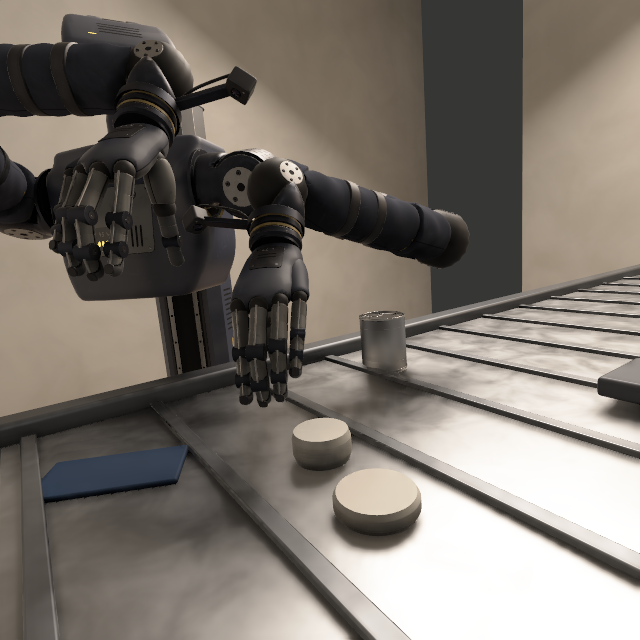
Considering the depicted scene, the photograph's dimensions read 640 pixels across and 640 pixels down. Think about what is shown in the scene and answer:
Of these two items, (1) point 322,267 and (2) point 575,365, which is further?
(1) point 322,267

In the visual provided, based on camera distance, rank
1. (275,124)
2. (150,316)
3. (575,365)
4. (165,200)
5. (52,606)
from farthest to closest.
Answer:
1. (275,124)
2. (150,316)
3. (575,365)
4. (165,200)
5. (52,606)

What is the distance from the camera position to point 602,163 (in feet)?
7.75

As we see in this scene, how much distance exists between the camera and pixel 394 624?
0.22 m

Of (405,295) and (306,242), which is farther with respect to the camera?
(405,295)

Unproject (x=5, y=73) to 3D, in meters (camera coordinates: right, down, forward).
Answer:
(-0.329, -0.258, 0.457)

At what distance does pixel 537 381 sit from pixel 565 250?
94.74 inches

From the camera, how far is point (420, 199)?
357.8cm

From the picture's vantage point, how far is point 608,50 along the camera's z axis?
7.392ft

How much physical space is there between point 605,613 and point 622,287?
1.24 meters

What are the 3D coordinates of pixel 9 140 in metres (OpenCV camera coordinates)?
(-1.441, -0.833, 2.025)

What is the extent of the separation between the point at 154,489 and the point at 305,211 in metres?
0.35

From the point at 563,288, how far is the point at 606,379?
0.80 m

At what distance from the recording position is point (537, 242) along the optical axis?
2729mm

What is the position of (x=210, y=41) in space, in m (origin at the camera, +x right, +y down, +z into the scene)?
(-0.626, -1.592, 2.493)

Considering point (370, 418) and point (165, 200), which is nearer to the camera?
point (165, 200)

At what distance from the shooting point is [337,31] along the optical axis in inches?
116.65

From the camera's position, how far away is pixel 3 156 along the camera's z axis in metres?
0.67

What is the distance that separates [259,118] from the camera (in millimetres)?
2710

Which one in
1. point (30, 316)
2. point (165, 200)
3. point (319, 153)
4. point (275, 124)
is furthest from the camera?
point (319, 153)

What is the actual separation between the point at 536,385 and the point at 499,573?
341 millimetres

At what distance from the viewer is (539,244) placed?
272.1 centimetres

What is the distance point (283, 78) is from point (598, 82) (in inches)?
70.53
